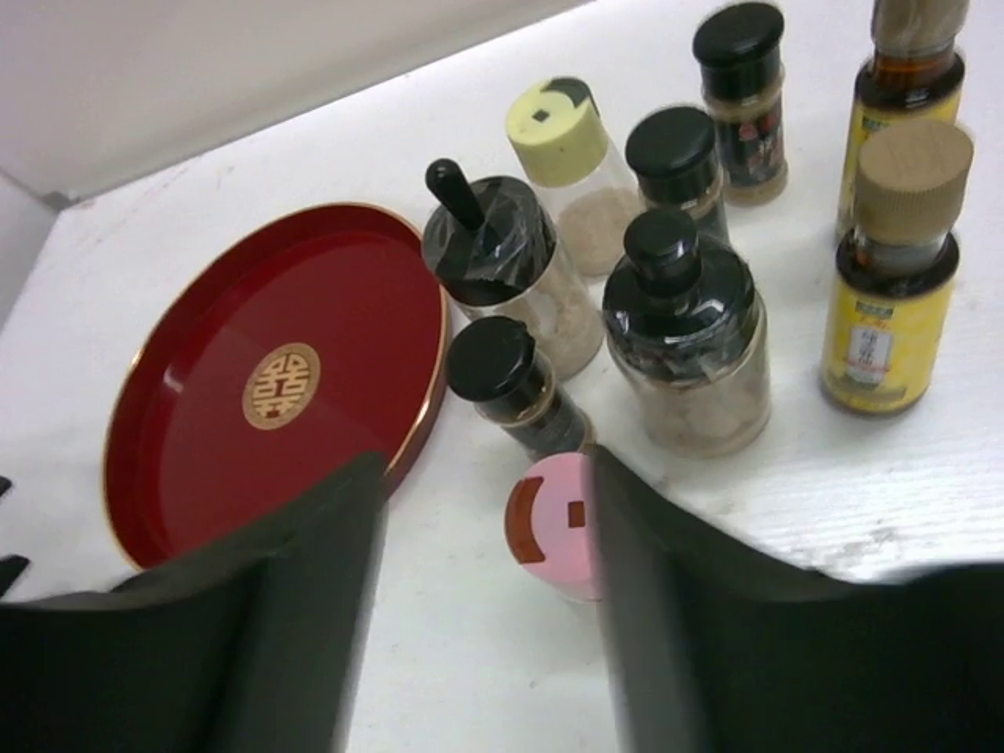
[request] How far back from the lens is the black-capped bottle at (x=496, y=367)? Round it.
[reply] 10 inches
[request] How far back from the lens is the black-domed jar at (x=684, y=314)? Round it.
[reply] 9 inches
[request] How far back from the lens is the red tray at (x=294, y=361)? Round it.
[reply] 18 inches
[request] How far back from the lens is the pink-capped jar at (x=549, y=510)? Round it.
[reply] 9 inches
